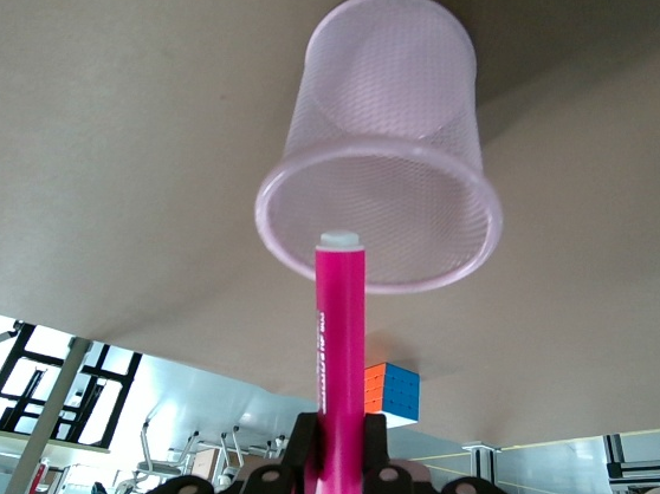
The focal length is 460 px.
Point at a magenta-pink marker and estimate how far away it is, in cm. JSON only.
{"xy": [338, 356], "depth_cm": 13.8}
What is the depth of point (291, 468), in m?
0.122
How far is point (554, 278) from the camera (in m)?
0.365
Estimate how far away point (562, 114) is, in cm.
23.1
